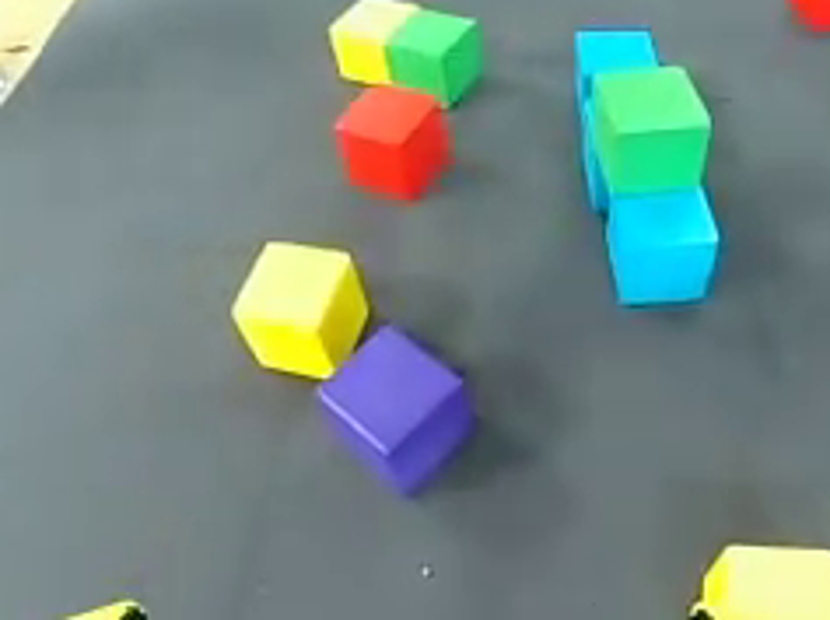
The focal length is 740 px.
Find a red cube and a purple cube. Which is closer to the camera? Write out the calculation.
Red cube: at (393, 134), depth ≈ 25.7 cm
Purple cube: at (393, 401), depth ≈ 19.8 cm
Compare the depths: 19.8 < 25.7
Closer: purple cube
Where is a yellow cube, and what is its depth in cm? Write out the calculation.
Position in the image: (299, 310)
Edges: (274, 365), (332, 249)
Span in pixels = √((332 - 274)² + (365 - 249)²) = 130 px
True span ≈ 4.2 cm
Depth = focal length × true span / span in pixels = 740 × 4.2 / 130 = 23.9 cm
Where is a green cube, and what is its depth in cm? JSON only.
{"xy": [649, 117], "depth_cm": 20.5}
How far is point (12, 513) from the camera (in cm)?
22.7
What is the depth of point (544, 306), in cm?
24.5
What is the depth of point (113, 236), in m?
0.292
